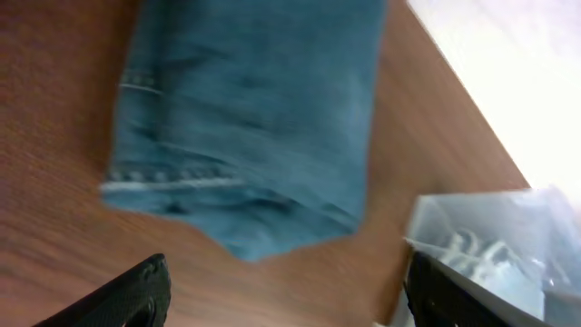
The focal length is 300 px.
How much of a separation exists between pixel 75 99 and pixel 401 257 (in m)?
0.349

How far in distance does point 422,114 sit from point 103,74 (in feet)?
1.167

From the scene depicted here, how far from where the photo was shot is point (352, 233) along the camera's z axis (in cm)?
30.4

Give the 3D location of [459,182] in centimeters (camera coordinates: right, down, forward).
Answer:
(25.1, 2.7, 43.9)

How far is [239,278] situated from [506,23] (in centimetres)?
41.6

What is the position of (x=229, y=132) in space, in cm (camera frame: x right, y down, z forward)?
(-4.1, -2.1, 19.3)

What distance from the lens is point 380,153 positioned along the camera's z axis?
0.335 metres

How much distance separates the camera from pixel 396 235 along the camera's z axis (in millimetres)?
346

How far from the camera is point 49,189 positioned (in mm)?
167

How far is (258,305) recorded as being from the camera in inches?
9.46

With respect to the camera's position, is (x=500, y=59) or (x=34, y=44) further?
(x=500, y=59)

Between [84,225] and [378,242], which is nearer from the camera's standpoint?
[84,225]

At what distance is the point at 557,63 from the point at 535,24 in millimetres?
73

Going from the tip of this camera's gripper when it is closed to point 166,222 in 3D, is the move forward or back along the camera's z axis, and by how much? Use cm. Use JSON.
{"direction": "forward", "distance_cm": 10.7}

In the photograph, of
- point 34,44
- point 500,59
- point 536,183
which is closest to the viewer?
point 34,44

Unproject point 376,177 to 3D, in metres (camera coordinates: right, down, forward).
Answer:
(0.094, 0.015, 0.329)

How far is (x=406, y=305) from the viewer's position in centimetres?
34.4

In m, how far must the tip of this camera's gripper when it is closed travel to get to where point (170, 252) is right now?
0.139

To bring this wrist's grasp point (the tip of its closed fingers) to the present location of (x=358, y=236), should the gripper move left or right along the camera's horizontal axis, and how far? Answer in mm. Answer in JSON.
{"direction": "right", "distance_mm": 70}

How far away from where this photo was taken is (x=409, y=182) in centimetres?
36.5

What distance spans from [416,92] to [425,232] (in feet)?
0.587

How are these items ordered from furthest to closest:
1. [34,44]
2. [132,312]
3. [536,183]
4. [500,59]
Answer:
[536,183]
[500,59]
[34,44]
[132,312]

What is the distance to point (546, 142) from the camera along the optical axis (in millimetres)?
506

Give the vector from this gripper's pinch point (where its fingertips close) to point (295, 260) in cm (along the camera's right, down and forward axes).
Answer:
(0.4, 5.2, 16.7)

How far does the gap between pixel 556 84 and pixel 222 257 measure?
0.485 m

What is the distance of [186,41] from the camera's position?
0.608ft
